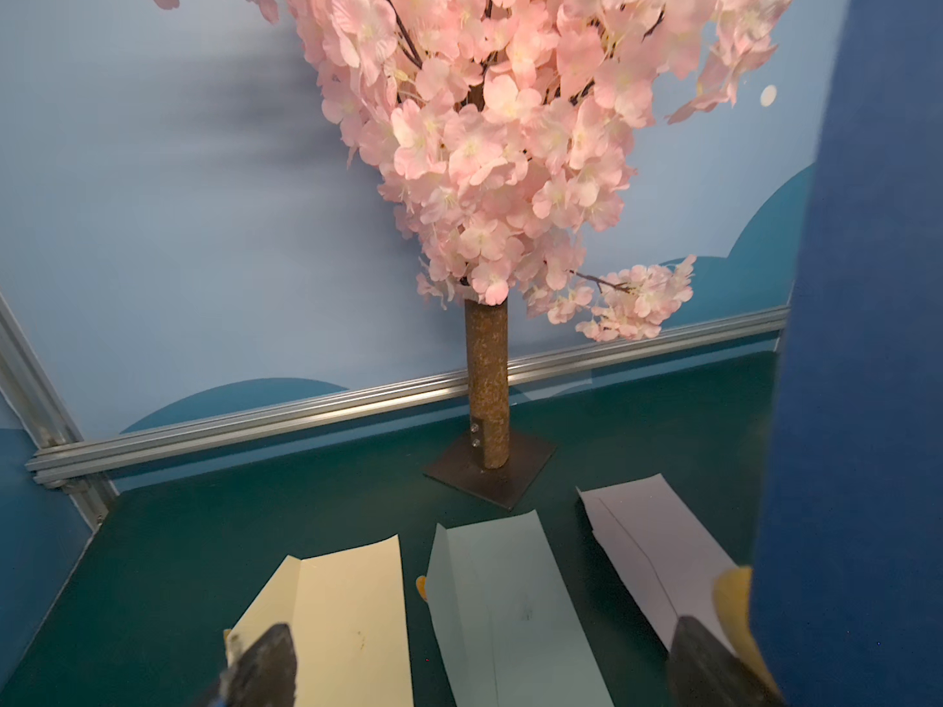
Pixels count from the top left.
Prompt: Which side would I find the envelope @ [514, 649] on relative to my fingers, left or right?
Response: right

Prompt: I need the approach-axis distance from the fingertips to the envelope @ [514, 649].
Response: 182 mm

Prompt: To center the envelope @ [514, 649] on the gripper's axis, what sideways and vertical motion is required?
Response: 28 mm right, 284 mm down

